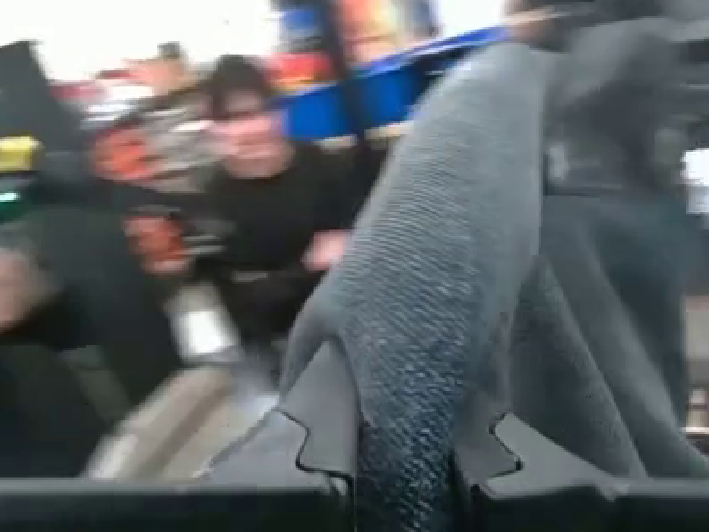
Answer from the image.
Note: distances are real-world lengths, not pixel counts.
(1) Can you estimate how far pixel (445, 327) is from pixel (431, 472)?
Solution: 2.0 centimeters
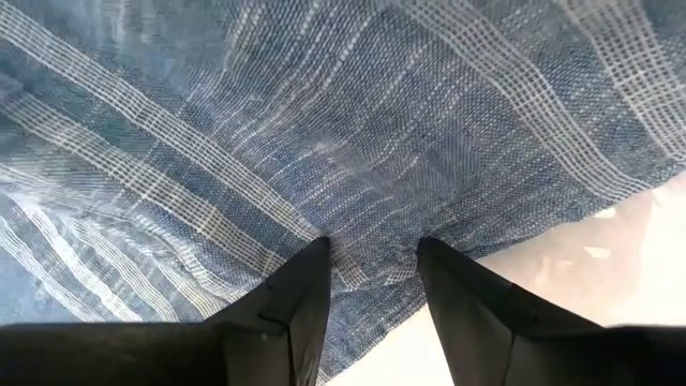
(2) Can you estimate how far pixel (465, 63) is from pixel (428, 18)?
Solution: 1.4 centimeters
